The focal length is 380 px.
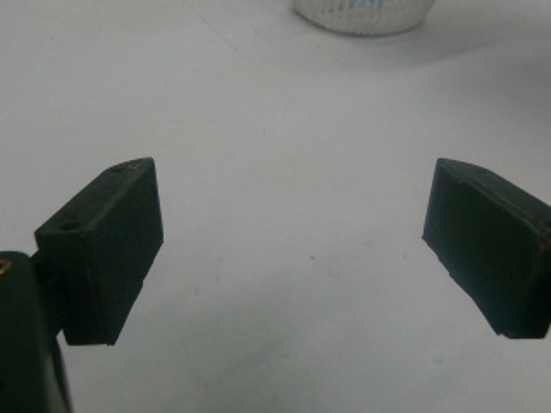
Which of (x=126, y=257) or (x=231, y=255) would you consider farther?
(x=231, y=255)

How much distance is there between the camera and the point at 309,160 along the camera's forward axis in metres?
0.205

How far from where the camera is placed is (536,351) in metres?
0.146

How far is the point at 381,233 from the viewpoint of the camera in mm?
177

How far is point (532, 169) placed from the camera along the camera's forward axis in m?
0.217

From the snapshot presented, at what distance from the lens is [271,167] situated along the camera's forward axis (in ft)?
0.653

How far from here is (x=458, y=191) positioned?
9.3 cm

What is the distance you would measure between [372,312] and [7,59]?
27.1 centimetres

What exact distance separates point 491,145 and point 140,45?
0.246 meters

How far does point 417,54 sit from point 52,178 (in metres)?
0.271

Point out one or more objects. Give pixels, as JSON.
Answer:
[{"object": "basket", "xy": [360, 16]}]

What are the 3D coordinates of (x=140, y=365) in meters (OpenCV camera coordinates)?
(-0.048, 0.056, 0.131)

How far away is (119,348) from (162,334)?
1.5 centimetres

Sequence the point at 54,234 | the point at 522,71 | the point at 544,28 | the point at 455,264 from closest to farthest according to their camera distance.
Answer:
1. the point at 54,234
2. the point at 455,264
3. the point at 522,71
4. the point at 544,28

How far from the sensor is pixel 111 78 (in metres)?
0.239

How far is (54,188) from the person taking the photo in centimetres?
17.8

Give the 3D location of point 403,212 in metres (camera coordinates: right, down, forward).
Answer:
(0.064, 0.003, 0.187)

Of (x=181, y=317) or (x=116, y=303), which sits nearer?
(x=116, y=303)
